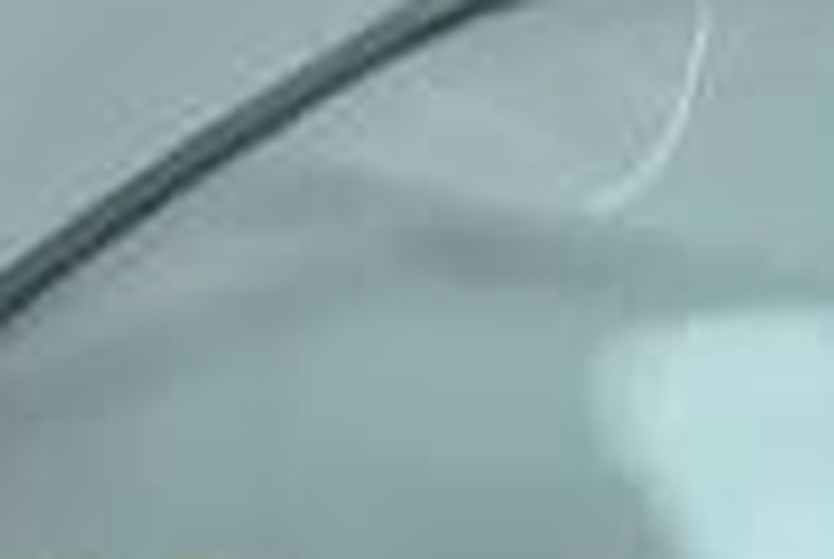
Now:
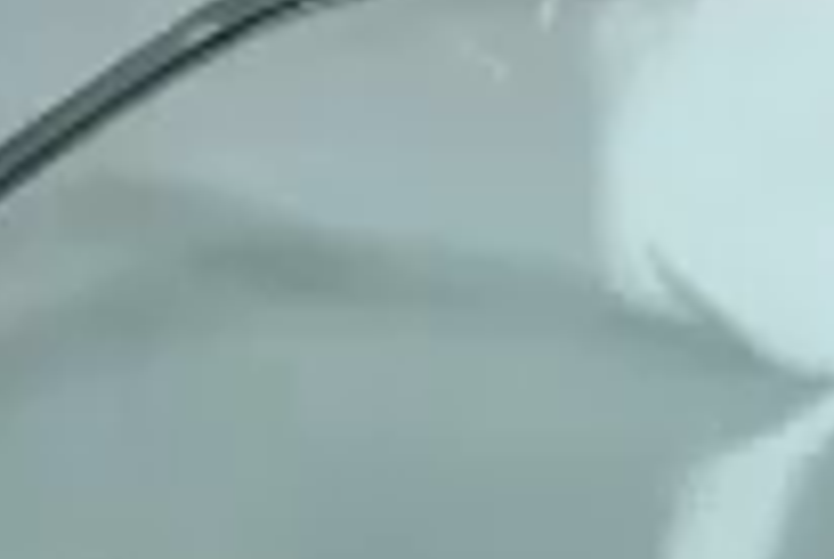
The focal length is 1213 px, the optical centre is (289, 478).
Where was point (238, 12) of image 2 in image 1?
[434, 10]
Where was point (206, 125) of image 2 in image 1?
[406, 116]
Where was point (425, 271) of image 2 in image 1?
[619, 262]
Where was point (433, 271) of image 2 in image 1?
[627, 262]
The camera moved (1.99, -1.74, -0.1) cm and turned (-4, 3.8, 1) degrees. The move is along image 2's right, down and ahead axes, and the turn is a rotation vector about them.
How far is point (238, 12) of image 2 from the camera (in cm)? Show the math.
Same point in image 1: (434, 10)
Lens distortion: too large to triangulate
Depth: about 20.7 cm
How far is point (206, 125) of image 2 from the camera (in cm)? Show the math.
Same point in image 1: (406, 116)
Lens distortion: small
Corrected for the turn = (406, 116) rotated by (4, -3.8, -1) degrees = (320, 22)
Shift in x = 320 - 206 = 114 px
Pixels from centre = 320 - 289 = 31 px
Depth = (focal length * move right - pixels from centre * move ahead) / shift = (1213 * 1.99 - 31 * (-0.1)) / 114 = (2413.87 - (-3.1)) / 114 = 2416.97 / 114 = 21.2 cm
